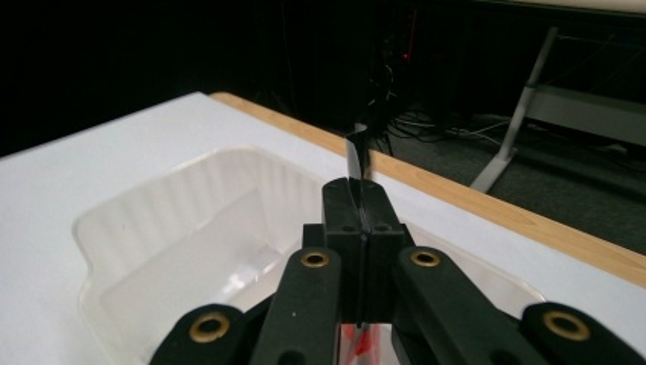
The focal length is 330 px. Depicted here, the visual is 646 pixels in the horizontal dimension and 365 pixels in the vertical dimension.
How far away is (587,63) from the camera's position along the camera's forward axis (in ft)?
4.404

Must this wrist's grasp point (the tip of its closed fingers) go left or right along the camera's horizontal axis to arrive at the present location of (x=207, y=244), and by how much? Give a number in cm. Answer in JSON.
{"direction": "left", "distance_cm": 9.0}

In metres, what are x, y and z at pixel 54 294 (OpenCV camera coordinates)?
(-0.208, 0.087, 0.255)

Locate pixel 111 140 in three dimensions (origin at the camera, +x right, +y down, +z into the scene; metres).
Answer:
(-0.274, -0.054, 0.429)

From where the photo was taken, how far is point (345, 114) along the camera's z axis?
1.650 m

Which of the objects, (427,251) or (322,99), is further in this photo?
(322,99)

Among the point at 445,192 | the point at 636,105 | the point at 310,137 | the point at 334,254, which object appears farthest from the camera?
the point at 636,105

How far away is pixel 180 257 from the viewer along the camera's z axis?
0.218 metres

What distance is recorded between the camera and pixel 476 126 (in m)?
1.787

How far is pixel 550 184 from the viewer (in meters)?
1.427

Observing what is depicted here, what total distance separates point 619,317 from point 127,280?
34.2 cm

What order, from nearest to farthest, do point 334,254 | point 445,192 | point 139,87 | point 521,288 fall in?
point 334,254 → point 521,288 → point 445,192 → point 139,87

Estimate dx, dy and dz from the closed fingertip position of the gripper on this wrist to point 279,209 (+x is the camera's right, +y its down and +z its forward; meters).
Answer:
(-0.042, 0.015, 0.147)

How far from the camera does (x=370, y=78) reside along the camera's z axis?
1.501 metres

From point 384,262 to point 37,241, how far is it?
34.9 centimetres

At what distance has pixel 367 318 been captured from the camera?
0.270ft

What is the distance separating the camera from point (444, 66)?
166.3 centimetres

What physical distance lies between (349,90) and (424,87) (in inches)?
20.51

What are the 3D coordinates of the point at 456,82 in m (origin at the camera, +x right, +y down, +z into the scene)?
(0.664, -0.493, 1.637)

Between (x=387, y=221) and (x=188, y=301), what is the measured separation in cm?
21.1

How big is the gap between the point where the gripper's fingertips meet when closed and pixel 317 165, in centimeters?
28.2

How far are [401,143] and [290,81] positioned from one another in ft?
2.075

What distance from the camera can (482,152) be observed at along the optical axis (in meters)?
1.618

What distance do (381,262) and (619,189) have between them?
6.025 feet

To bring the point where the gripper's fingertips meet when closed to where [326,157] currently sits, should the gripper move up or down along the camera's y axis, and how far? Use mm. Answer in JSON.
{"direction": "up", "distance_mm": 37}

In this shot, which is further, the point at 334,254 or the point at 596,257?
the point at 596,257
